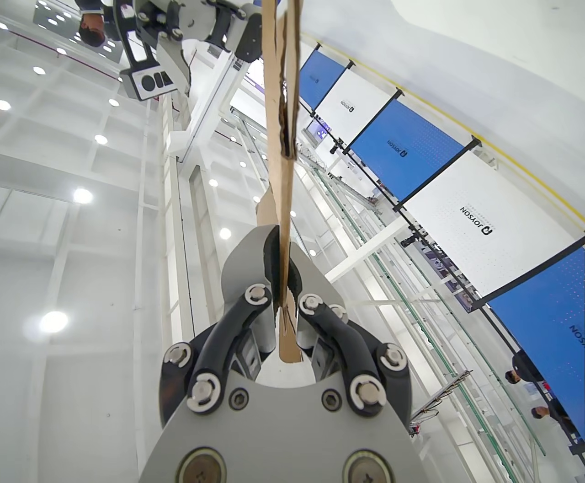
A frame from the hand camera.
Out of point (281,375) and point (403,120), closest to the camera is point (403,120).
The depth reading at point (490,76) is 4.4 feet.
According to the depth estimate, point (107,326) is 16.4 feet from the camera.
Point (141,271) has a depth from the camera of 20.0 feet.
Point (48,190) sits 18.2 feet from the camera.
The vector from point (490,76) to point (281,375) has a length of 20.0 feet.
